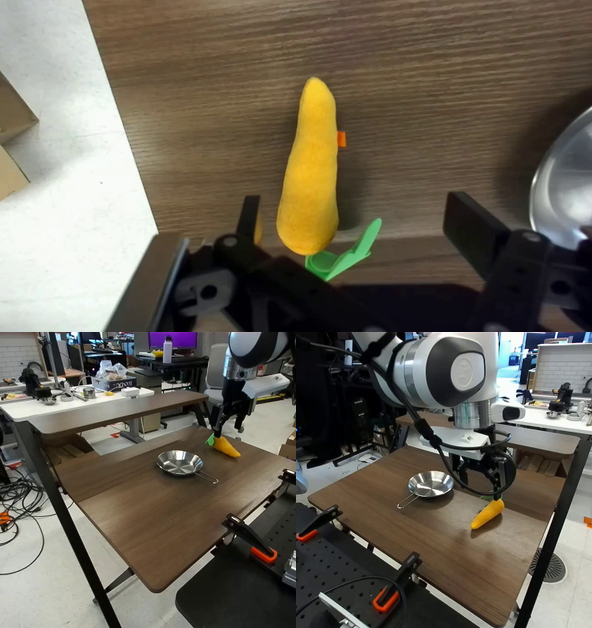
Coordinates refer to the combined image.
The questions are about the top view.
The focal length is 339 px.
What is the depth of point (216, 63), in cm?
22.1
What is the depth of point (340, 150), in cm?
23.3
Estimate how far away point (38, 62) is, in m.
0.982
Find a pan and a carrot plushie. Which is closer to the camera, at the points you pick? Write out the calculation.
Pan: at (566, 180), depth ≈ 21.2 cm
Carrot plushie: at (311, 175), depth ≈ 19.1 cm
Depths: 19.1 < 21.2
Closer to the camera: carrot plushie
